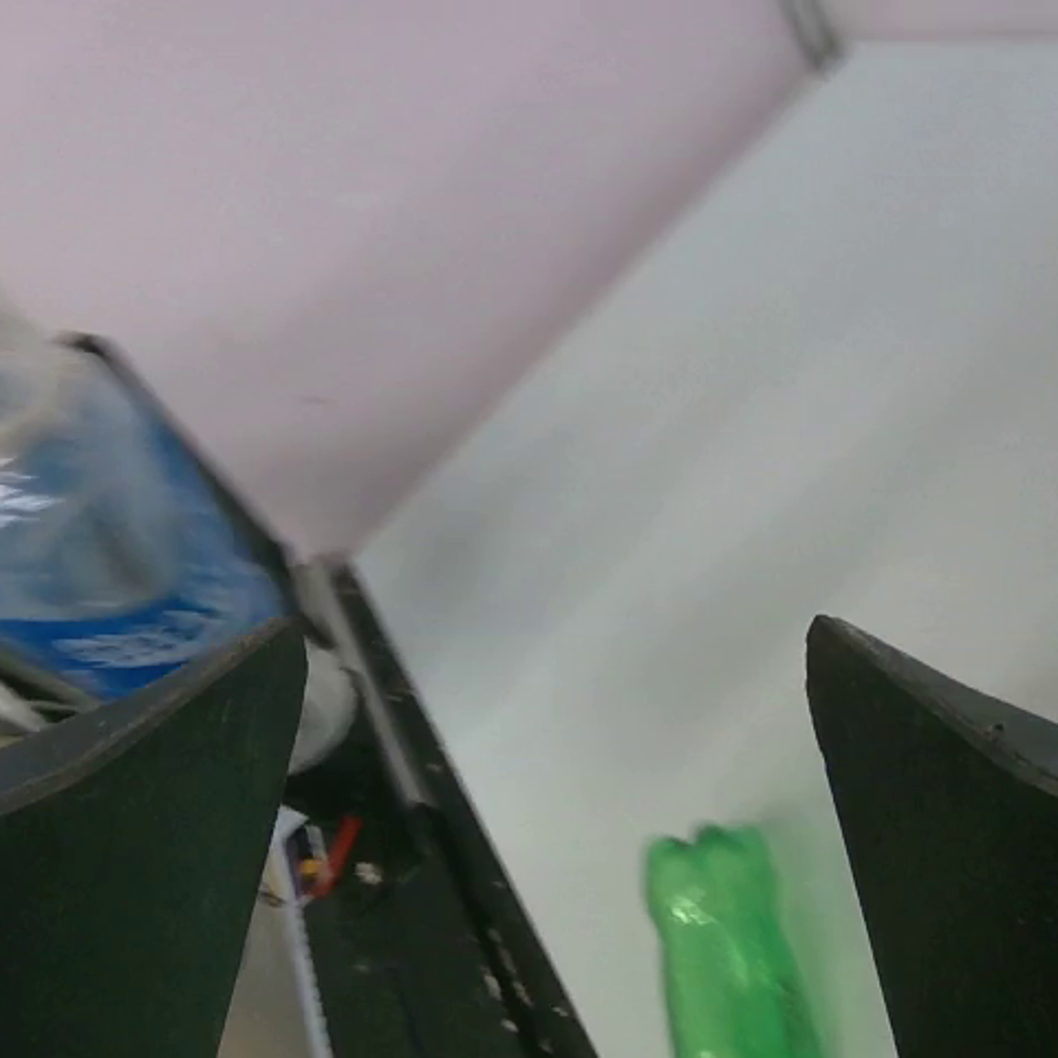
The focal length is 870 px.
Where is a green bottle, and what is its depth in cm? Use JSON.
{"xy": [735, 992], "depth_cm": 35.1}
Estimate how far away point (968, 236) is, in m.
0.593
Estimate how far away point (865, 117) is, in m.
0.752
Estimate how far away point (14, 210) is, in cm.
65.8
